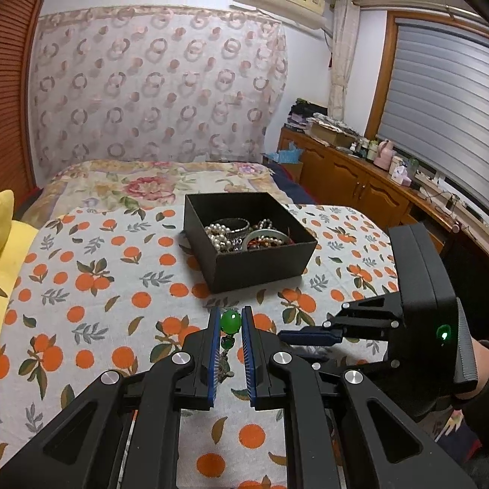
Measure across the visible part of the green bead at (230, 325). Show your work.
Actual size: about 1.4 cm
Edge pixels: (230, 309), (230, 334)
Size in pixels = 334 - 309 = 25 px
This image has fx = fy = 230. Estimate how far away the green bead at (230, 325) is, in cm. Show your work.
Distance = focal length * actual size / size in pixels = 230 * 1.4 / 25 = 12.9 cm
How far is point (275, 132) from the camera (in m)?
2.103
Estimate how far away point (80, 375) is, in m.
0.147
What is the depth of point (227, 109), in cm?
179.8
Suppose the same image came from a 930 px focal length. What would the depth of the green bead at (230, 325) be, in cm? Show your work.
Distance = focal length * actual size / size in pixels = 930 * 1.4 / 25 = 52.1 cm
